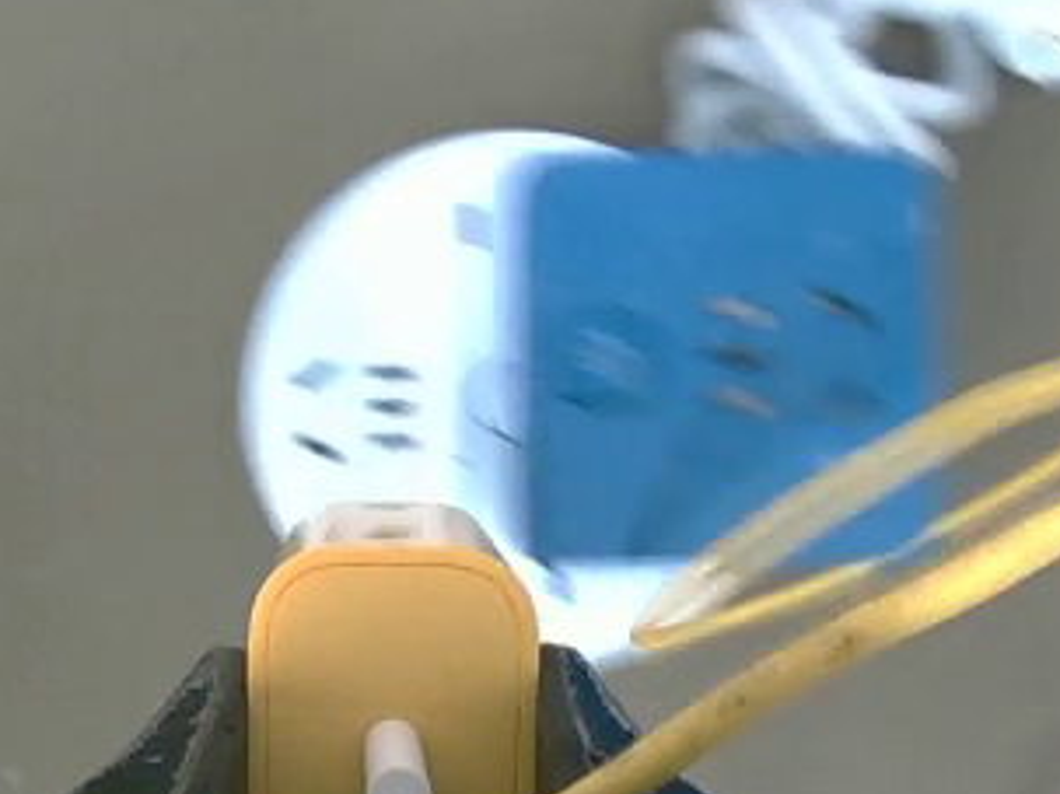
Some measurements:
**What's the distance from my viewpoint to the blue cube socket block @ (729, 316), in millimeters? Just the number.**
192

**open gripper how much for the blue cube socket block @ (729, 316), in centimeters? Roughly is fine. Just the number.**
6

